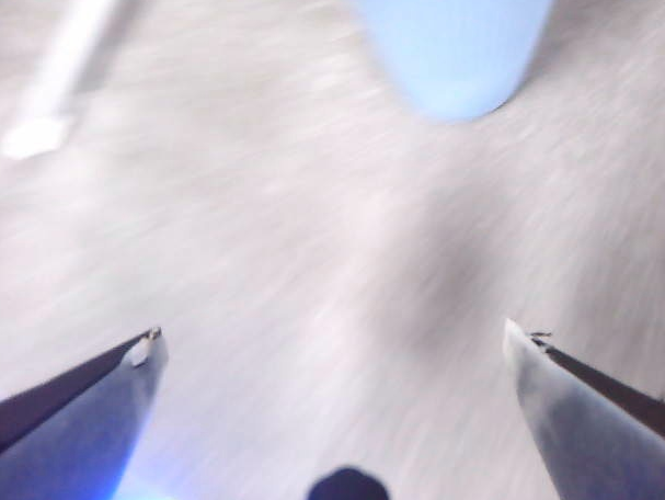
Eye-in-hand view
depth reading for the surface at 298,400	208mm
farther one between the surface at 116,194 and the surface at 519,206	the surface at 116,194
the surface at 477,218 depth estimate	204mm
point-to-point distance the surface at 477,218–the surface at 116,194	180mm
